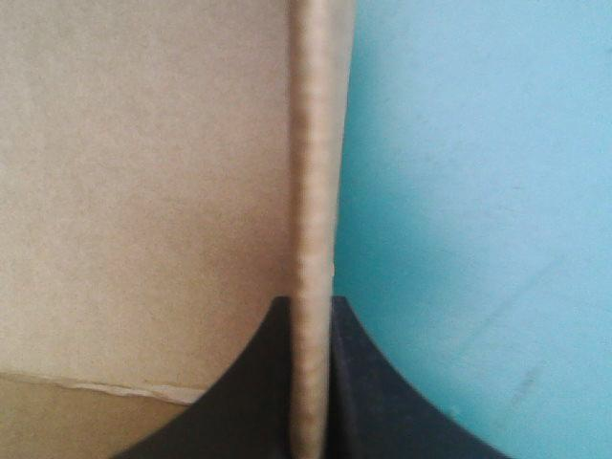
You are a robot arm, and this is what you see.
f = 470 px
Q1. Estimate depth: the spot at (255, 173). Give it in centimetres. Answer in JSON.
A1. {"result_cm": 17.7}

Q2. Identify the one closer to the camera: the spot at (273, 363) or the spot at (62, 290). Answer in JSON.
A2. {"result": "spot at (273, 363)"}

Q3. Need to know if the spot at (392, 431) is further from the camera than the spot at (245, 184). Answer in JSON.
A3. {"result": false}

